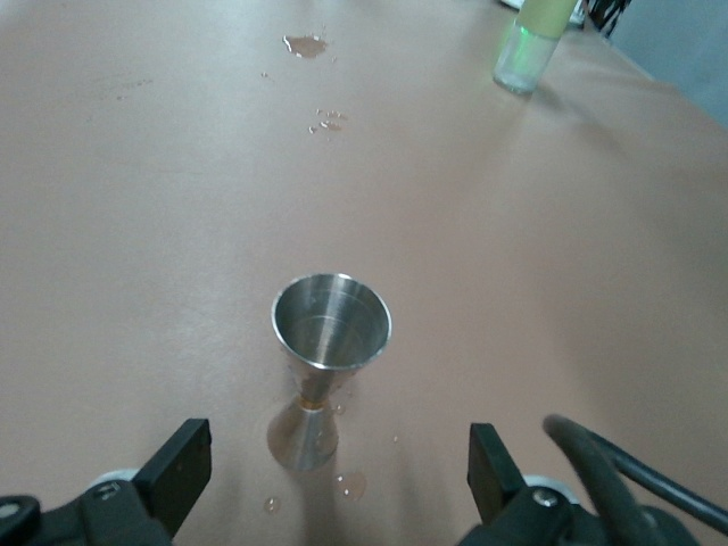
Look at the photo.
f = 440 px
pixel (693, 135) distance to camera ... 73 cm
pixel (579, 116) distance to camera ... 68 cm
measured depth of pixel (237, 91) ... 51 cm
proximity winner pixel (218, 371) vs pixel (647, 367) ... Pixel (218, 371)
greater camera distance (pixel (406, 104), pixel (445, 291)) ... Pixel (406, 104)
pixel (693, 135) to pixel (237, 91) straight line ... 73 cm
